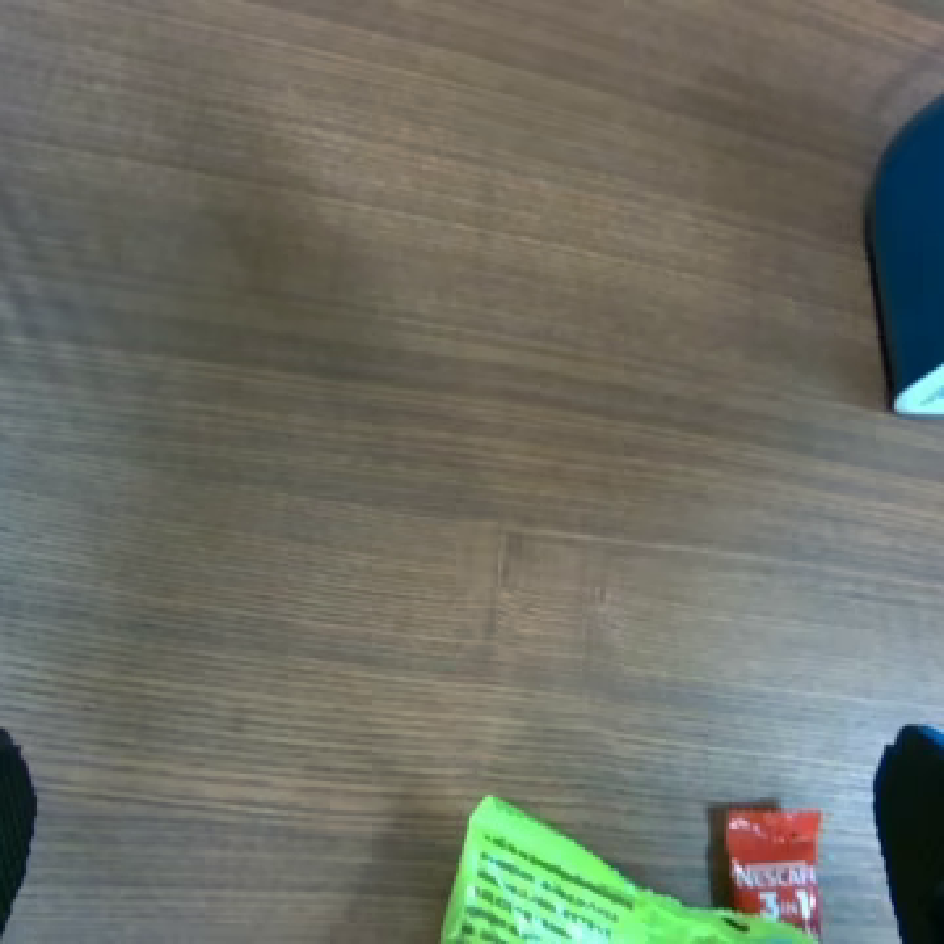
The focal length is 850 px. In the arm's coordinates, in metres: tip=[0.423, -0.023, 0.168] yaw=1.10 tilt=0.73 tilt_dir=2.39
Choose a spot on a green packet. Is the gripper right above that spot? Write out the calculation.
Green packet: at (575, 890)
Going straight down, the gripper lands at: (314, 715)
Error right in the picture ≈ 0.075 m
Error up in the picture ≈ -0.047 m
Picture right, in the arm's axes = (cos(yaw), sin(yaw)) = (cos(1.10), sin(1.10)) = (0.454, 0.891)
Picture up, in the arm's axes = (-sin(yaw), cos(yaw)) = (-0.891, 0.454)
Move = error right × picture right + error up × picture up = 0.075 × (0.454, 0.891) + (-0.047) × (-0.891, 0.454) = (0.076, 0.045) m
Goal = tip + move = (0.423, -0.023) + (0.076, 0.045) = (0.499, 0.022) m
Distance to move = √(0.076² + 0.045²) = 0.088 m
Lined up (within 0.02 m)? 0.088 ≥ 0.02, so no
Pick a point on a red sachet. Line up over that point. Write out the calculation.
Red sachet: at (769, 866)
Going straight down, the gripper lands at: (314, 715)
Error right in the picture ≈ 0.153 m
Error up in the picture ≈ -0.048 m
Picture right, in the arm's axes = (cos(yaw), sin(yaw)) = (cos(1.10), sin(1.10)) = (0.454, 0.891)
Picture up, in the arm's axes = (-sin(yaw), cos(yaw)) = (-0.891, 0.454)
Move = error right × picture right + error up × picture up = 0.153 × (0.454, 0.891) + (-0.048) × (-0.891, 0.454) = (0.112, 0.115) m
Goal = tip + move = (0.423, -0.023) + (0.112, 0.115) = (0.535, 0.092) m
Distance to move = √(0.112² + 0.115²) = 0.161 m
Lined up before the move (within 0.02 m)? 0.161 ≥ 0.02, so no
